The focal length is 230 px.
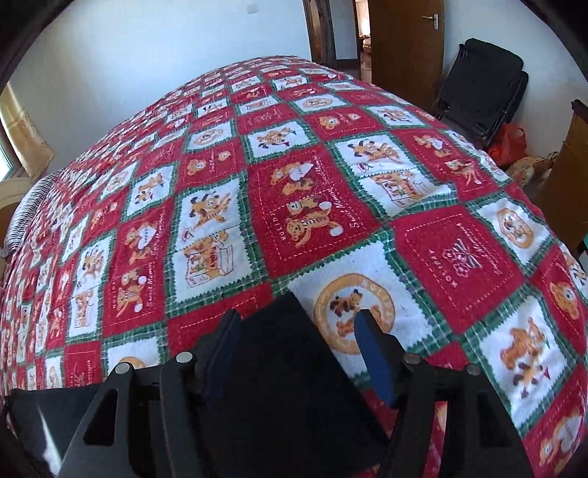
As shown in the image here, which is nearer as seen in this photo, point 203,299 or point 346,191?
point 203,299

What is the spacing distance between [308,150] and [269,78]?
0.41 metres

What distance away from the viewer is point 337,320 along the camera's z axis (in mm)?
138

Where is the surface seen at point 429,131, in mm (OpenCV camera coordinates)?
(200, -181, 259)

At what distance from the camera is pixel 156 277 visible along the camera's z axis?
7.42 inches

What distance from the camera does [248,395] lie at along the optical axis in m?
0.12

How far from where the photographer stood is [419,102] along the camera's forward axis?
1551 mm

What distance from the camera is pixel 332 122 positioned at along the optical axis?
0.923 feet

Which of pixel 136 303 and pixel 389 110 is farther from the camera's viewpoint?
pixel 389 110

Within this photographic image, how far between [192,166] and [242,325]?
24.1 cm

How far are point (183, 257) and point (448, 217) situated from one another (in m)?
0.24

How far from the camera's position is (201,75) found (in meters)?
0.84

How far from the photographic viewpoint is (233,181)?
0.24 m

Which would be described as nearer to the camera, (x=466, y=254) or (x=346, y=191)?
(x=466, y=254)

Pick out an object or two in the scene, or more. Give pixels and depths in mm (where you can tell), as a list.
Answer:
- black folded chair [478,85]
- pants [290,368]: 125 mm

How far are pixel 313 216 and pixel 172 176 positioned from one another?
8.67 inches

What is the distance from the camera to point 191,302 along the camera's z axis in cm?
16.9

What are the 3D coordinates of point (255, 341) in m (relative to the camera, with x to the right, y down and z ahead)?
(-0.026, 0.058, 0.139)
